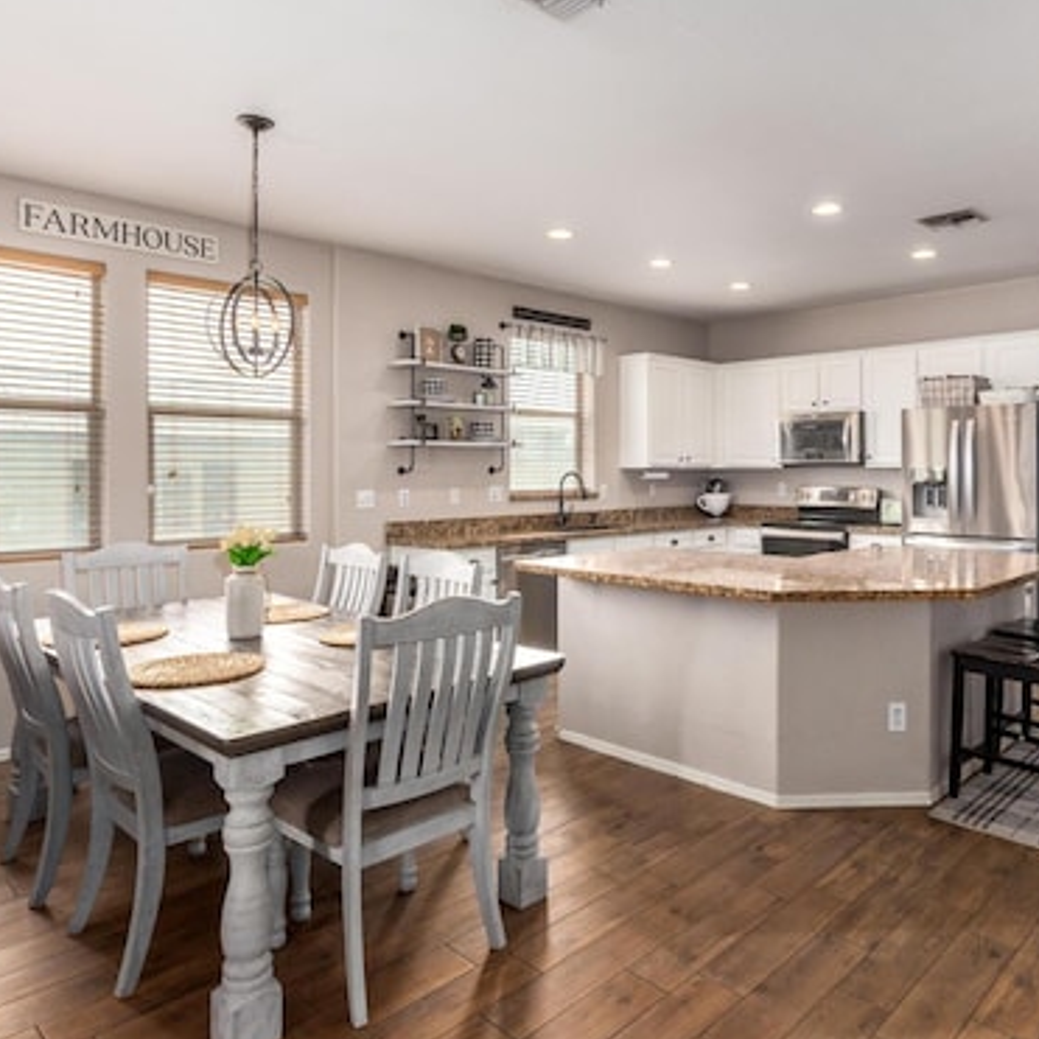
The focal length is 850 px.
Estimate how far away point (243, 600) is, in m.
2.928
